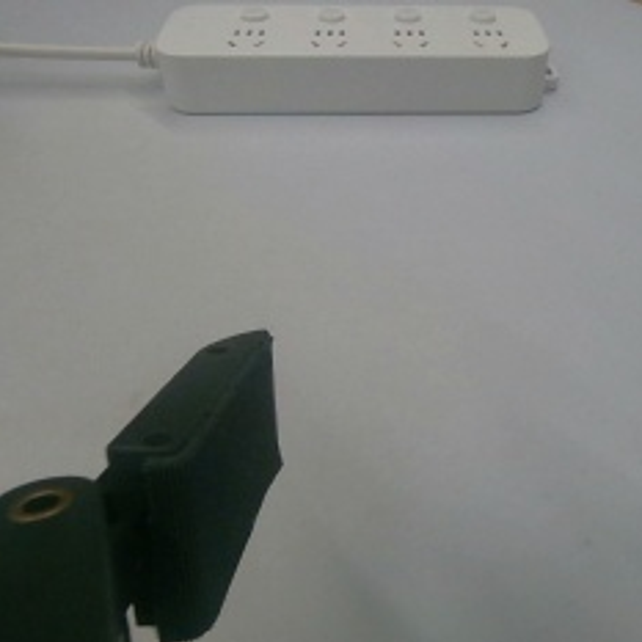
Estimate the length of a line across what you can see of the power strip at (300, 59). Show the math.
Real span ~ 19.7 cm
Edges: (152, 59), (546, 59)
Span in the image = 546 - 152 = 394 px
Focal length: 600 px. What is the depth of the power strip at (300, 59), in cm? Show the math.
Depth = focal length * real span / span in the image = 600 * 19.7 / 394 = 30.0 cm
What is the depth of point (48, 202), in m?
0.259
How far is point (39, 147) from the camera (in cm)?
28.8
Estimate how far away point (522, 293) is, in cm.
23.0
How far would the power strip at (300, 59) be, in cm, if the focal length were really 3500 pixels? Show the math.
Depth = focal length * real span / span in the image = 3500 * 19.7 / 394 = 175.0 cm
